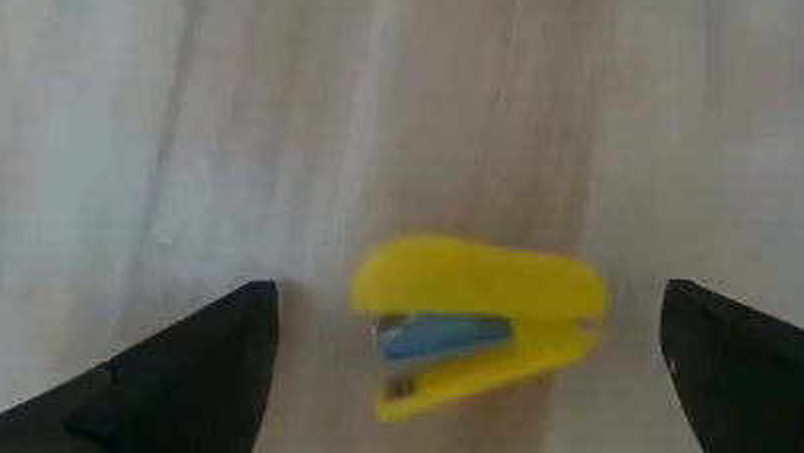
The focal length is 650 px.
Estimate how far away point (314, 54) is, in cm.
11.8
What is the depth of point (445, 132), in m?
0.117
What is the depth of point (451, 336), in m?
0.099
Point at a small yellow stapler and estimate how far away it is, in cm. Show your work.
Position in the image: (475, 326)
Endpoints: (376, 336), (588, 267)
Size in pixels = sqrt((588 - 376)^2 + (336 - 267)^2) = 223 px
Actual size ≈ 3.4 cm
Depth = focal length * actual size / size in pixels = 650 * 3.4 / 223 = 9.9 cm
